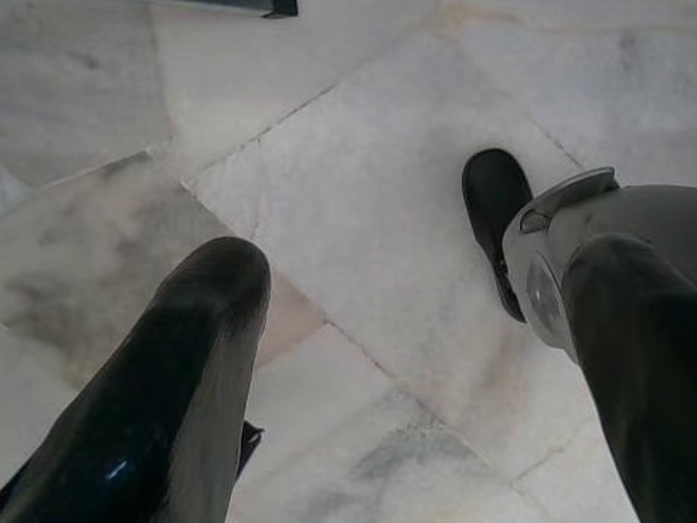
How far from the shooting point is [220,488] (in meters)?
0.08

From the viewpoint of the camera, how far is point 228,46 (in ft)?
1.93

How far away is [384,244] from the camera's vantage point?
0.62m

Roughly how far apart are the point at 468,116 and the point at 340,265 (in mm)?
209

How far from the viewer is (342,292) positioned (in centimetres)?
63.7

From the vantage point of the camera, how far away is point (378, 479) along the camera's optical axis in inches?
26.83

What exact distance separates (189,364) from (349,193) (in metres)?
0.56

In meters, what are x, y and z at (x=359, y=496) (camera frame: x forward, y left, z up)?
(0.690, -0.014, -0.282)

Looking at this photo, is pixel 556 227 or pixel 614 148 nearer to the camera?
pixel 556 227

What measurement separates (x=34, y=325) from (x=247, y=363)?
695mm

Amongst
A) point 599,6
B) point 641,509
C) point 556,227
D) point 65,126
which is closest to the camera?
point 641,509

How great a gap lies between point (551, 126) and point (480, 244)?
5.59 inches

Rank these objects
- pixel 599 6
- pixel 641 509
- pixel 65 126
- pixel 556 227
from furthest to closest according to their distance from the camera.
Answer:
1. pixel 65 126
2. pixel 599 6
3. pixel 556 227
4. pixel 641 509

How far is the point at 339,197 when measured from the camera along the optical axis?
615 millimetres

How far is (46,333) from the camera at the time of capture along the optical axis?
2.261 ft

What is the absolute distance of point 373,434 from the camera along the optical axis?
670 mm

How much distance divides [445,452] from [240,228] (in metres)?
0.35

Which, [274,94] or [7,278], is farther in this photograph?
[7,278]

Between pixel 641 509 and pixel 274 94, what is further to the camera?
pixel 274 94

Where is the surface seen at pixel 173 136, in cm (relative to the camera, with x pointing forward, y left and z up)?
(61.4, 18.6, 13.3)

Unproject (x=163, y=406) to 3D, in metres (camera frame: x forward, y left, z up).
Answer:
(0.060, 0.019, -0.015)

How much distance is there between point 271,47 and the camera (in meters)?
0.58

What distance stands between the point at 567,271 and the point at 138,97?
0.60 metres
